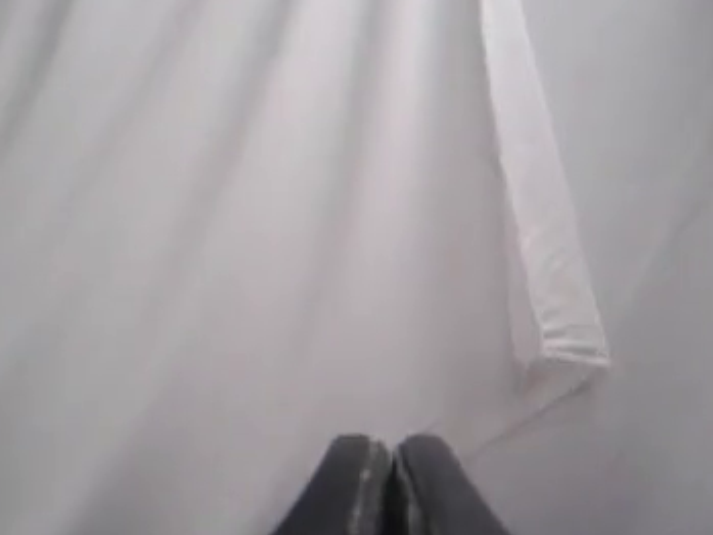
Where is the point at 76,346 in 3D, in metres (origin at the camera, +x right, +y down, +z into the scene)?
(-0.291, 0.082, 1.055)

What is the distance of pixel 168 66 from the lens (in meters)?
1.014

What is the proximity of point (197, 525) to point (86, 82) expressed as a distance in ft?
1.619

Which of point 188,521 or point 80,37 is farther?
point 188,521

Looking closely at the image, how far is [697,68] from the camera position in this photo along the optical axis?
1.019 metres

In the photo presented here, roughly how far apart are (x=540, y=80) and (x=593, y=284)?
0.220 metres

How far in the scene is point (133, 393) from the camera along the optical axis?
1.064 meters

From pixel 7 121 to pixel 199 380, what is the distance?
327 mm

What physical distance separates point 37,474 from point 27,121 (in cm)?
37.0

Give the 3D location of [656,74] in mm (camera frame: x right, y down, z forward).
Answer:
(303, -195, 1017)

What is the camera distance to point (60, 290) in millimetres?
1045

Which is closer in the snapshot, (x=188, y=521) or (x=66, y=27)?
(x=66, y=27)

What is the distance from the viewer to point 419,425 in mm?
1077

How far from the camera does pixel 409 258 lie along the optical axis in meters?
1.047

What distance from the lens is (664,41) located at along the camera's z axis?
100.9 cm

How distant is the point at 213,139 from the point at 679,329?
1.733 feet

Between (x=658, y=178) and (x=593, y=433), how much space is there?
283 millimetres

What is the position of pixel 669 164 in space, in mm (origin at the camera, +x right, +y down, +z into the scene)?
(323, -107, 1039)

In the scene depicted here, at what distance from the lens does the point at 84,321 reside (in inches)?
41.39

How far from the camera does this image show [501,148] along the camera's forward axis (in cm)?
102.5
